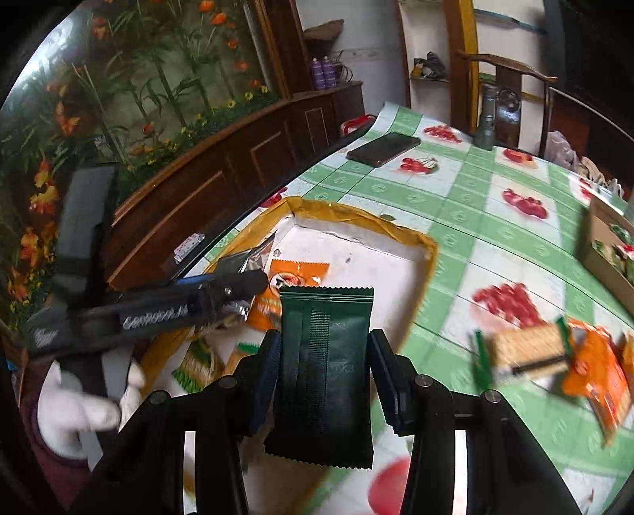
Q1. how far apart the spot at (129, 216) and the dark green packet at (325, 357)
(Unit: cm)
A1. 95.6cm

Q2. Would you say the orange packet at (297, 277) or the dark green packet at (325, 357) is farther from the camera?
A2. The orange packet

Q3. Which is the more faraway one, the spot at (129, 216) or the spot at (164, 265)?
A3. The spot at (164, 265)

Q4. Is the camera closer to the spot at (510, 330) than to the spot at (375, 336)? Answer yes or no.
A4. No

